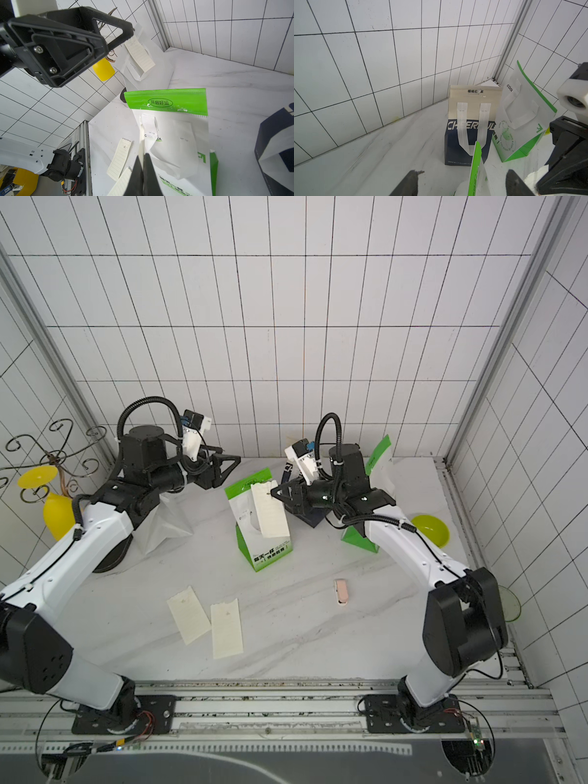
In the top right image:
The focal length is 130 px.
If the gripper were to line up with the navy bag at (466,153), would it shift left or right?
right

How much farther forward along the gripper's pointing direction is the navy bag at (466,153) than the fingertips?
roughly 20.5 cm

